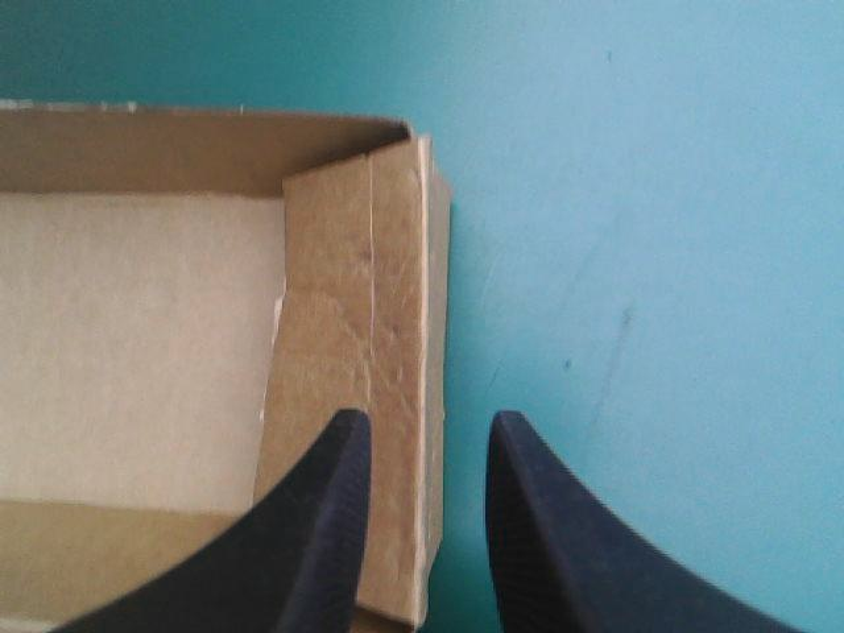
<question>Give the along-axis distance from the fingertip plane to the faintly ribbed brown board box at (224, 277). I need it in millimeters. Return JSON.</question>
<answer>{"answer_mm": 230}</answer>
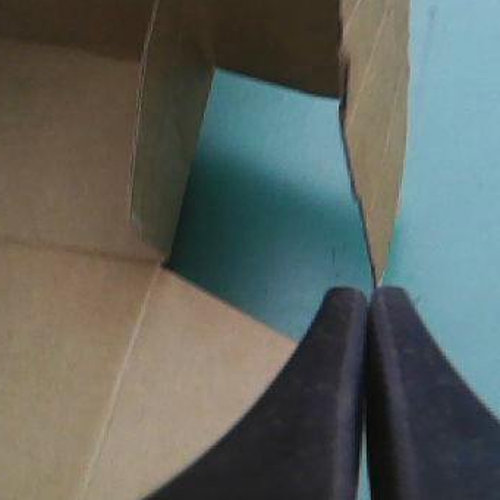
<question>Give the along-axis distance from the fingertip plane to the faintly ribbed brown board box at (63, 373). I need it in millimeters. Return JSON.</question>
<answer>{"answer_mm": 162}</answer>
